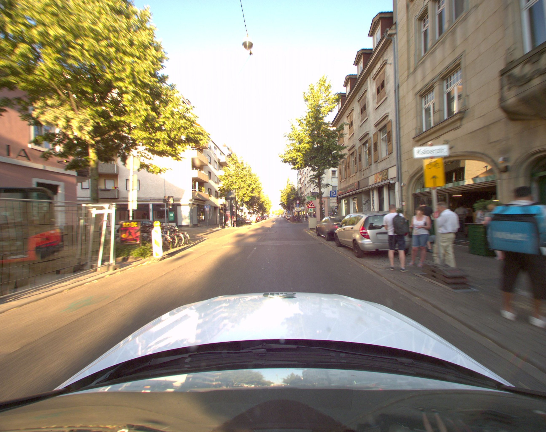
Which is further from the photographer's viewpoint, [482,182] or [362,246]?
[482,182]

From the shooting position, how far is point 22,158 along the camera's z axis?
32.2 ft

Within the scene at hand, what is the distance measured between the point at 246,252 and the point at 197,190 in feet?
81.0

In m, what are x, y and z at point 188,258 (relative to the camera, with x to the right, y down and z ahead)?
(-3.37, 1.66, 7.80)

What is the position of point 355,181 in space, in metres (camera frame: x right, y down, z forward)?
(7.27, -3.06, 18.97)

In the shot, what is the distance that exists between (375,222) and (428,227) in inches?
63.3

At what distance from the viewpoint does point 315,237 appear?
1439 centimetres

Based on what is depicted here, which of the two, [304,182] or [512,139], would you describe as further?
[304,182]

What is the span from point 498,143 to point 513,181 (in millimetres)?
1351

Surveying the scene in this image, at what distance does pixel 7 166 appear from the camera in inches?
365

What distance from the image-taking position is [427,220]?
5.57 m

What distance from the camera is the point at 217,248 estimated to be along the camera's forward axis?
10193 millimetres

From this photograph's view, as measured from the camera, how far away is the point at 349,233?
780cm

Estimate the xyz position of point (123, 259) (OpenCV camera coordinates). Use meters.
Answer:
(-5.59, 1.60, 7.45)

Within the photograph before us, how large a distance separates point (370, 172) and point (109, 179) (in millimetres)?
29790

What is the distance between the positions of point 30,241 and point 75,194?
30.5ft

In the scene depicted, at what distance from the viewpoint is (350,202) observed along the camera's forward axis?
66.9 ft

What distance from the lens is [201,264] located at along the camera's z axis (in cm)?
679

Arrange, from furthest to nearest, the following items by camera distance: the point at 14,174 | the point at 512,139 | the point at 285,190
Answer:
the point at 285,190 → the point at 14,174 → the point at 512,139

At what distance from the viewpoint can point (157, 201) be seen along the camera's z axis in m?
26.8

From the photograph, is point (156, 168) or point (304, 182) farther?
point (304, 182)

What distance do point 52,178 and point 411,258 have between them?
17424mm

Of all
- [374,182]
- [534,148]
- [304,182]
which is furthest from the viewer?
[304,182]
